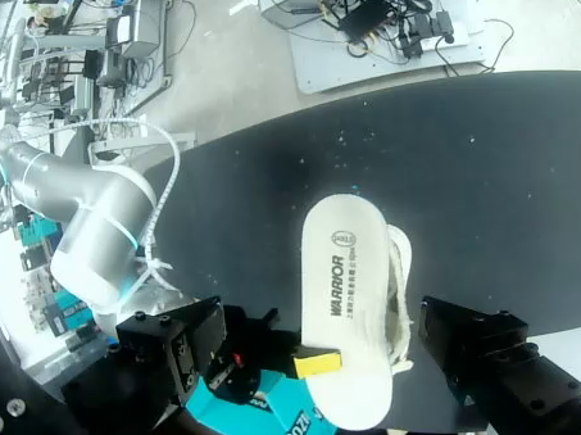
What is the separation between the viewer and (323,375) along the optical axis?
221 millimetres

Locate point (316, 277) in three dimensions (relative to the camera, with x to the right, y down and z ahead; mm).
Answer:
(19, 47, 205)

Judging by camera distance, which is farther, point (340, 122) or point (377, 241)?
point (340, 122)

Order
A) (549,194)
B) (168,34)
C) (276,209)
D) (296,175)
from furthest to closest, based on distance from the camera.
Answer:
1. (168,34)
2. (276,209)
3. (296,175)
4. (549,194)

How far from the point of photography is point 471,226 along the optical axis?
11.49 inches

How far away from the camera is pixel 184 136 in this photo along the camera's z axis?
4.785ft

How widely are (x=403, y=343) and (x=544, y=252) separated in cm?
23.3

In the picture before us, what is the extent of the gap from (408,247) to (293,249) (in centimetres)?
18.6

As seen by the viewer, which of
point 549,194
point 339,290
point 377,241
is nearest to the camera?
point 377,241

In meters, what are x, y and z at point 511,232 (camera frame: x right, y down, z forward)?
(0.282, 0.022, 0.264)

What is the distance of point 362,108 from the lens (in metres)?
0.327

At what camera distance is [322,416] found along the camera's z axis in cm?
45.8

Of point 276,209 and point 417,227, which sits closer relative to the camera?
point 417,227

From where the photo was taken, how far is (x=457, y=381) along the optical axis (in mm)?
64

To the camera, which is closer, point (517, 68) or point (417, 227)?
point (417, 227)

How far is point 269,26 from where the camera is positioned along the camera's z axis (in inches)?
42.94

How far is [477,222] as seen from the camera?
286 millimetres

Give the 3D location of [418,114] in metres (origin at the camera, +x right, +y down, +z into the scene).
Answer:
(0.157, -0.128, 0.292)

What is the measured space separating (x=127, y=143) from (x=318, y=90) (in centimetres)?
96.6

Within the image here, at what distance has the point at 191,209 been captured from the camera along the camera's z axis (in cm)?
55.1

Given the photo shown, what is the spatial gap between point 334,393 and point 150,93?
6.468ft

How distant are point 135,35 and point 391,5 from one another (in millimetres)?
1538

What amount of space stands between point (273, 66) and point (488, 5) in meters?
1.007
